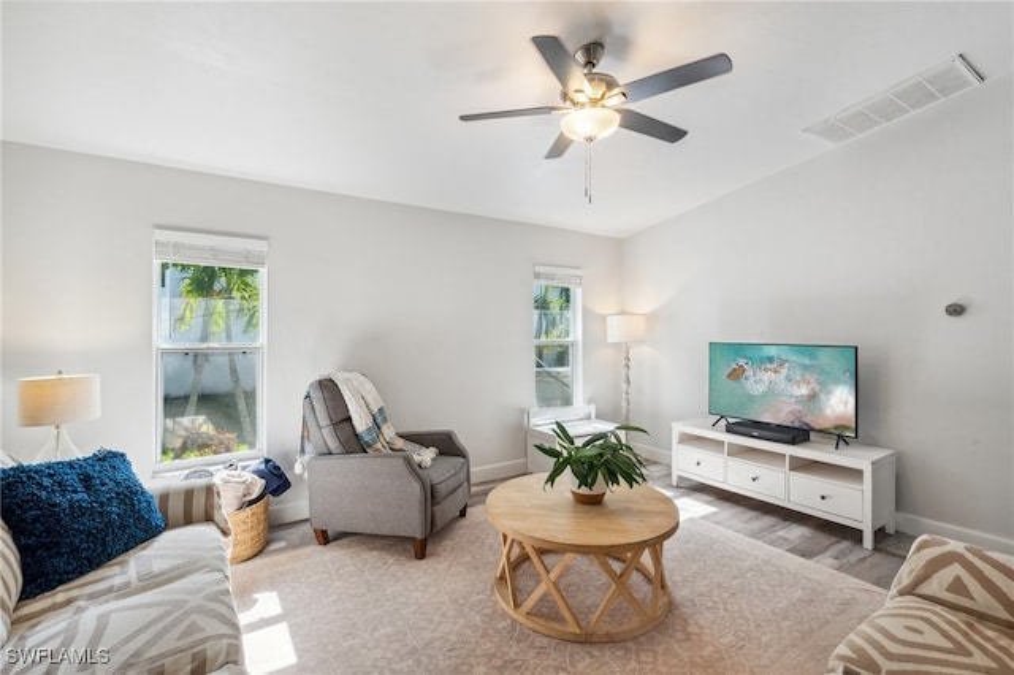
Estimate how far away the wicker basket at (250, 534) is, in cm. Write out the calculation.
Opposite edges: (268, 496), (231, 563)
Real size ~ 44.4 cm
Apparent size = sqrt((268 - 231)**2 + (563 - 496)**2) = 77 px
Focal length ~ 440 px
Depth = focal length * real size / apparent size = 440 * 44.4 / 77 = 253.7 cm
